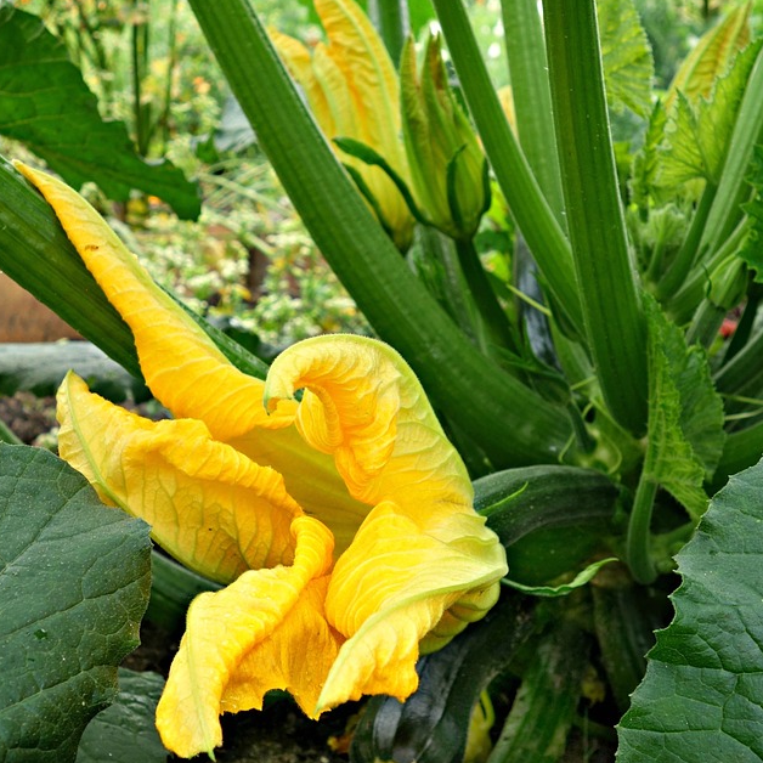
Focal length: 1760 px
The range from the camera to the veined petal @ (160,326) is 58.5 cm.
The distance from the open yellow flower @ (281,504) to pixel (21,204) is 13.5 cm.
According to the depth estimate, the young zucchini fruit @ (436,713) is 62.6 cm from the camera.
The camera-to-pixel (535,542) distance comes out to 65.4 cm.
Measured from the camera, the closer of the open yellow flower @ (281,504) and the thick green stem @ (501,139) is the open yellow flower.
